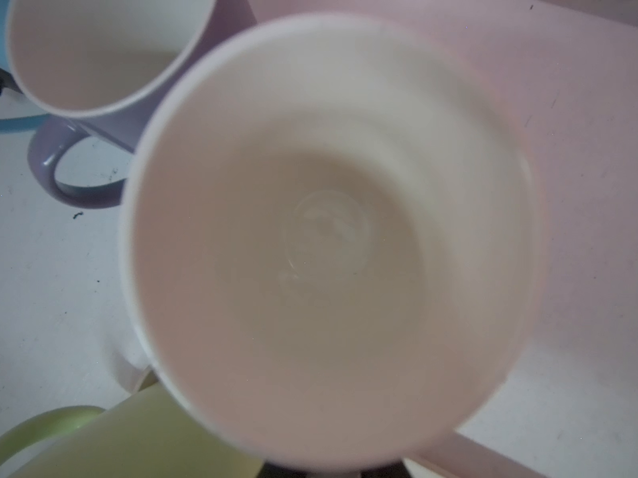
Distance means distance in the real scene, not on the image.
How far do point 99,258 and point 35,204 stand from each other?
0.07 meters

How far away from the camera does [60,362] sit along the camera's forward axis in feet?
0.60

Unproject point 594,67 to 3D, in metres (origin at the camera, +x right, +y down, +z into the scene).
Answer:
(0.151, -0.088, 0.142)

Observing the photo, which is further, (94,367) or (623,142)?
(94,367)

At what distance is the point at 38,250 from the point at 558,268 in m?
0.33

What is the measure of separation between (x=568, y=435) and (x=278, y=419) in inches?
6.28

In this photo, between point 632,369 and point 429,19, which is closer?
point 632,369

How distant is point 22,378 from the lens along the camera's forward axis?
0.19 meters

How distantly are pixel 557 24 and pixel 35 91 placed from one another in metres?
0.25

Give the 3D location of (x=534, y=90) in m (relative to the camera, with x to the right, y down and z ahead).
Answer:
(0.121, -0.078, 0.146)

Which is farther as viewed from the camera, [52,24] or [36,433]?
[36,433]

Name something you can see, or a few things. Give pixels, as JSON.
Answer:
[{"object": "white mug", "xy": [332, 231]}]

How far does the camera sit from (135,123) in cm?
9.6

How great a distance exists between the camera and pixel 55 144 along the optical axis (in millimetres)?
111

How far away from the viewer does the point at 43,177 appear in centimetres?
11.7

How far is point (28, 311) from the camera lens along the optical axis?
0.630 feet

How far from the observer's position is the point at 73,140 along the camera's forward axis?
0.11m

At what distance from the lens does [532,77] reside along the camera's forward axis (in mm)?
147
